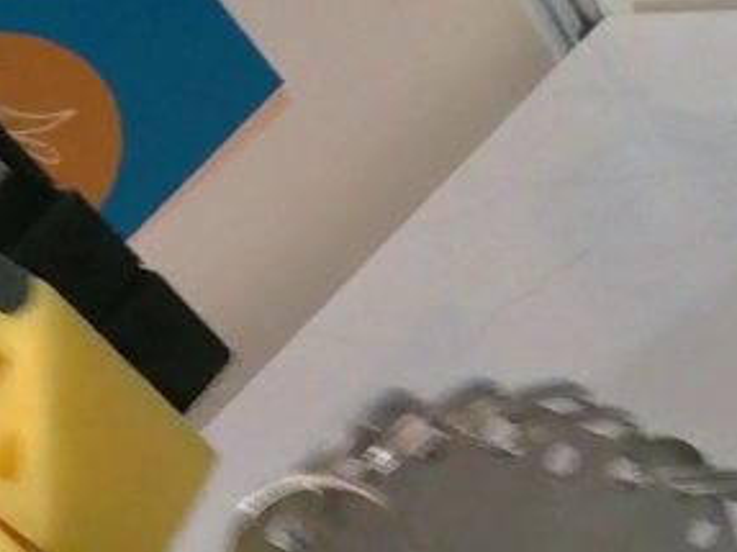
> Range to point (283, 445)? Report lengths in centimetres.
about 68.9 centimetres
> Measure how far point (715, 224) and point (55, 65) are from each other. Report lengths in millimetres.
about 463 millimetres
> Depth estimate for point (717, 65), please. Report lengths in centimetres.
about 71.5 centimetres
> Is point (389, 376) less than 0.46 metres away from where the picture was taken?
nope
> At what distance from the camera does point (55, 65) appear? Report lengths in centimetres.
about 73.7 centimetres
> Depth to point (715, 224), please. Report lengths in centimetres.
about 59.2 centimetres
